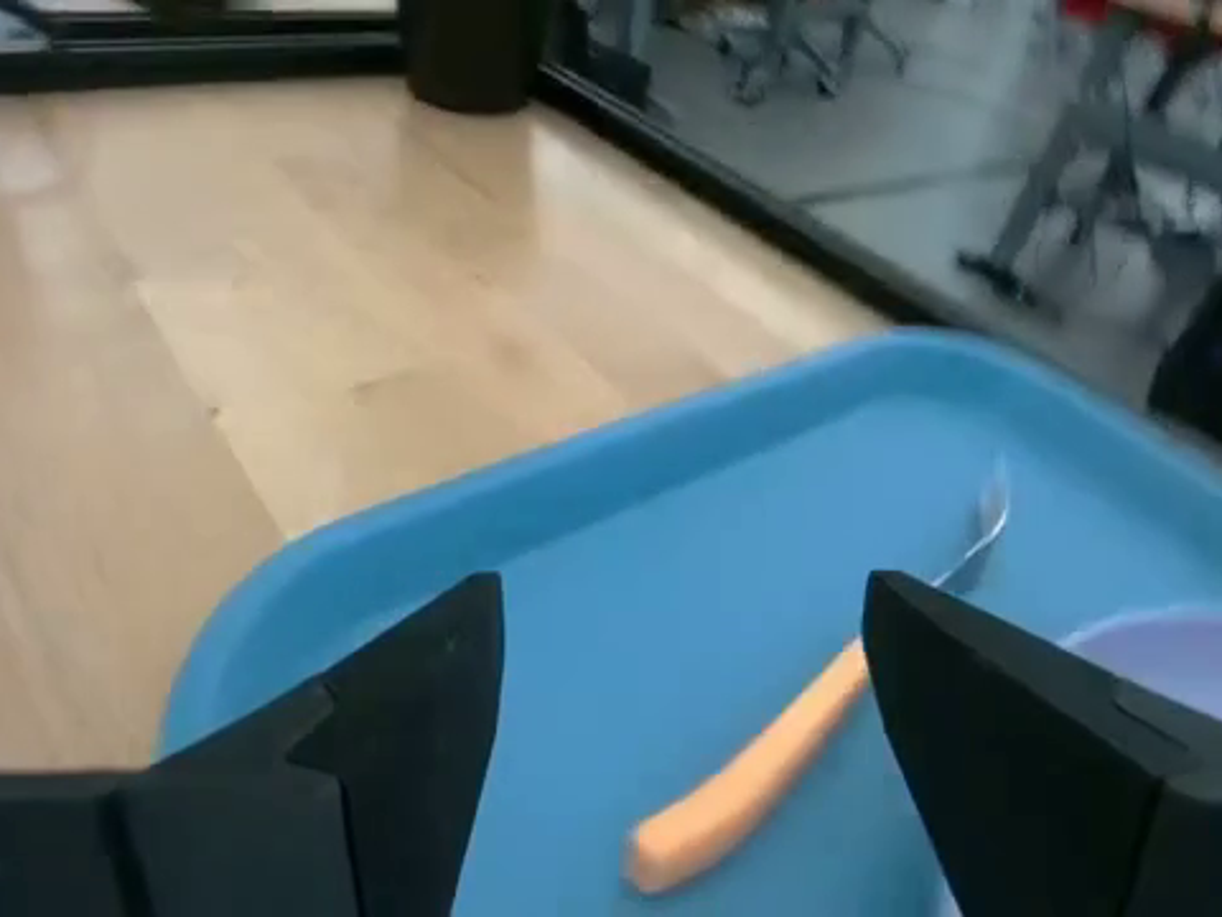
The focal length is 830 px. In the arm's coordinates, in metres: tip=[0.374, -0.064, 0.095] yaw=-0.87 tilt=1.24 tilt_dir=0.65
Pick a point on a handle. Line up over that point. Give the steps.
Handle: at (696, 829)
Spot straight below the gripper: (582, 911)
Offset right in the picture ≈ 0.023 m
Offset up in the picture ≈ 0.015 m
Picture right, in the arm's axes = (cos(yaw), sin(yaw)) = (cos(-0.87), sin(-0.87)) = (0.645, -0.764)
Picture up, in the arm's axes = (-sin(yaw), cos(yaw)) = (0.764, 0.645)
Move = offset right × picture right + offset up × picture up = 0.023 × (0.645, -0.764) + 0.015 × (0.764, 0.645) = (0.026, -0.008) m
Target = tip + move = (0.374, -0.064) + (0.026, -0.008) = (0.400, -0.072) m
Distance to move = √(0.026² + (-0.008)²) = 0.027 m
Lined up before the move (within 0.02 m)? 0.027 ≥ 0.02, so no
